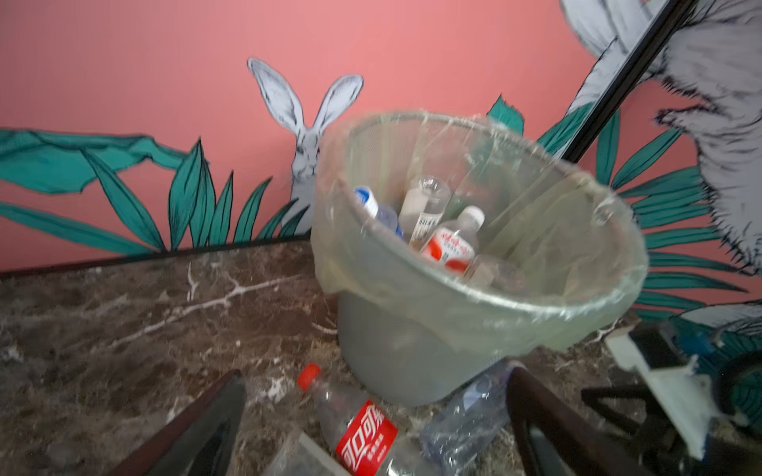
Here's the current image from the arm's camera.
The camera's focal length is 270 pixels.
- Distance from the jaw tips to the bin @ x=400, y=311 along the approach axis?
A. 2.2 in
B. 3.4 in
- B
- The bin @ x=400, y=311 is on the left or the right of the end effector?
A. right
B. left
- A
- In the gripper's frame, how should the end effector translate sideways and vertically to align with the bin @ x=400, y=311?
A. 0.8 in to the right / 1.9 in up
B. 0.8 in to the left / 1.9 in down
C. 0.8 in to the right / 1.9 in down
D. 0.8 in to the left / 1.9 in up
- C
